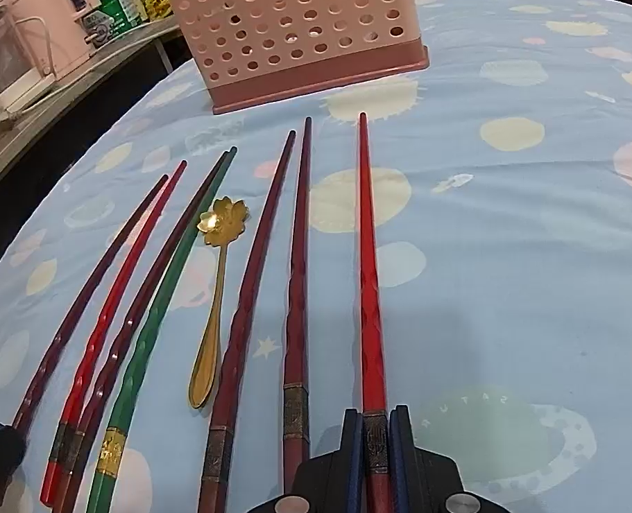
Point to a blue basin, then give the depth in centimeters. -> No blue basin in view
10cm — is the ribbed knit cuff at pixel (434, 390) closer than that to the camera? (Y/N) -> Ribbed knit cuff not found
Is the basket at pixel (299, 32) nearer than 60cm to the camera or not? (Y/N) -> Y
